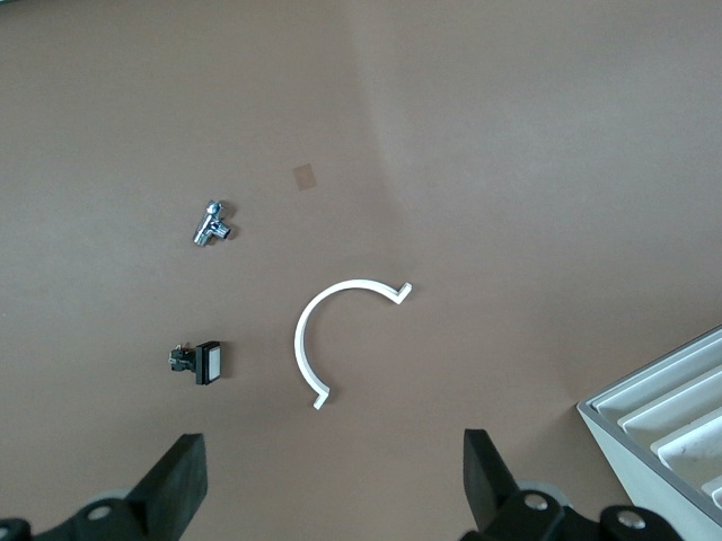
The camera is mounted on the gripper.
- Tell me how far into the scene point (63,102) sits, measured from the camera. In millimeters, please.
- about 552 millimeters
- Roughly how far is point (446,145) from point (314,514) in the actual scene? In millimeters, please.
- about 520 millimeters
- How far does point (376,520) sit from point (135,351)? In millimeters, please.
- about 396 millimeters
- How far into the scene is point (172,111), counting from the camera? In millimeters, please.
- about 550 millimeters
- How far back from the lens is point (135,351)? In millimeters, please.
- about 578 millimeters
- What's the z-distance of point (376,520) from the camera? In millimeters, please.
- about 591 millimeters
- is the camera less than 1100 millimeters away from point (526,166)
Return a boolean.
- true
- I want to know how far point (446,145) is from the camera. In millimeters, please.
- about 548 millimeters
